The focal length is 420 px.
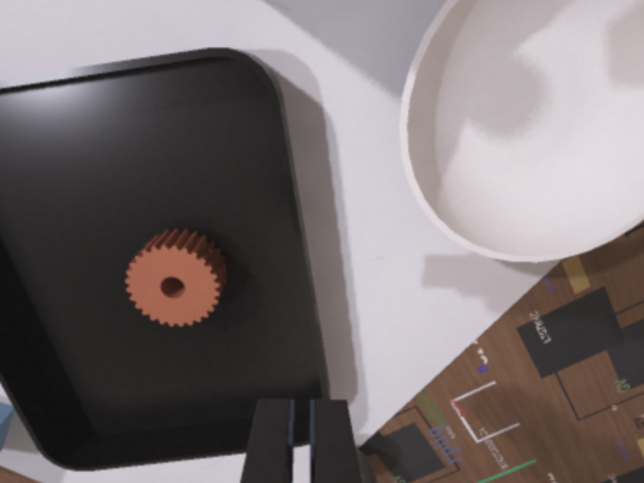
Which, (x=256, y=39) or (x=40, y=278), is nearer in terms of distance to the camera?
(x=256, y=39)

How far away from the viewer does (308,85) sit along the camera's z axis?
194mm

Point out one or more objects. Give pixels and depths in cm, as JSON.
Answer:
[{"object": "bowl", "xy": [549, 109], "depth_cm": 19.7}, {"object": "tray", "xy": [81, 226], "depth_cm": 21.4}, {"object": "gear", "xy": [184, 265], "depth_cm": 20.1}]

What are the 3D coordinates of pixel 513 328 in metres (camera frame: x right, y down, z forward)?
(0.115, 0.052, 0.251)

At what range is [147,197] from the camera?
20.9 cm

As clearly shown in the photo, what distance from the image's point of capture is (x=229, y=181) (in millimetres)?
207

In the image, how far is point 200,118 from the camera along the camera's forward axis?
19.5 cm

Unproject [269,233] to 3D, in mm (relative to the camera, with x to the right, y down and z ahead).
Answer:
(-27, -4, 218)

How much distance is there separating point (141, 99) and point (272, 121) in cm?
5.9

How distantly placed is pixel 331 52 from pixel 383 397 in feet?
0.664

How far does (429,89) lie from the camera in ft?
0.597

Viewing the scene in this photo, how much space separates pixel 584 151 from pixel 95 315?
26.8cm

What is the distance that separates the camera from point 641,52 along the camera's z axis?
17.9 centimetres

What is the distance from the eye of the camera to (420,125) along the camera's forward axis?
0.185 m

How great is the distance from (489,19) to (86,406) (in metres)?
0.302

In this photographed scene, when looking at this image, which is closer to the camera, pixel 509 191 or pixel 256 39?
pixel 256 39

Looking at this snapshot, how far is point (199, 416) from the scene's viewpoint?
10.47 inches
